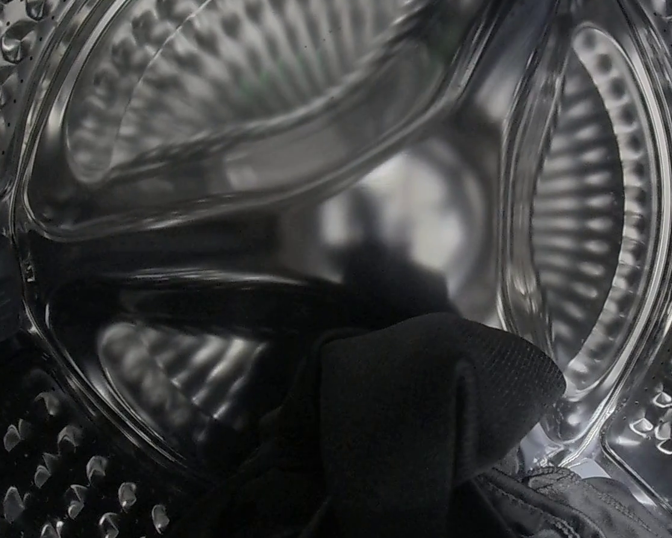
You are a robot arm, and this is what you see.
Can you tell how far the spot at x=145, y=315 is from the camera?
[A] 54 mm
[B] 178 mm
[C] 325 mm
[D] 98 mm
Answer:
B
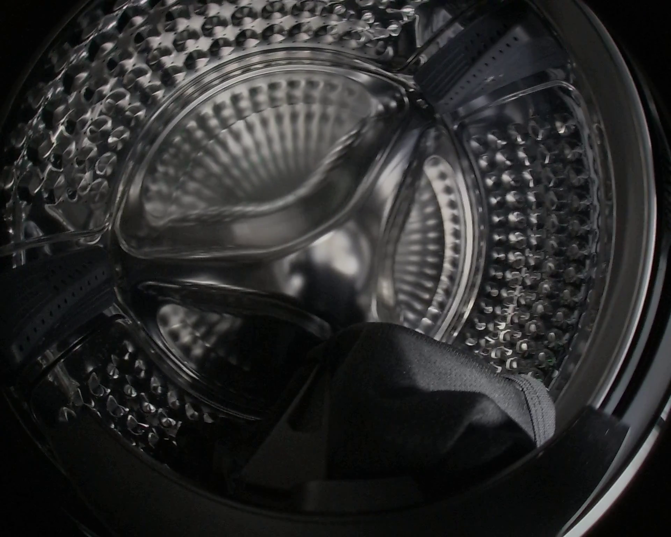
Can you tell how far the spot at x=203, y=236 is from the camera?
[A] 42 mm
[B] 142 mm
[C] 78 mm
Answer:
B
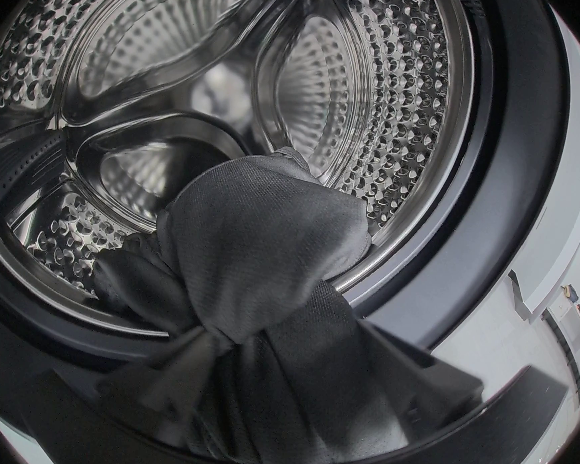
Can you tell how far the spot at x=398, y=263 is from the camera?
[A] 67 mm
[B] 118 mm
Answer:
B
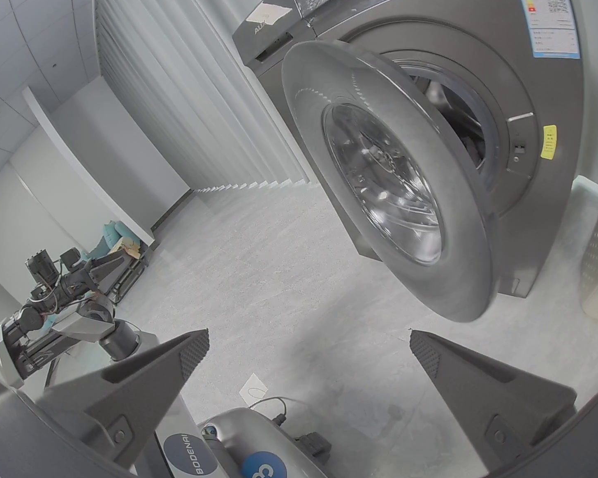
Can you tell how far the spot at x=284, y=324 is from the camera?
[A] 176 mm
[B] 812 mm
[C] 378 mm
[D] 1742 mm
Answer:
B
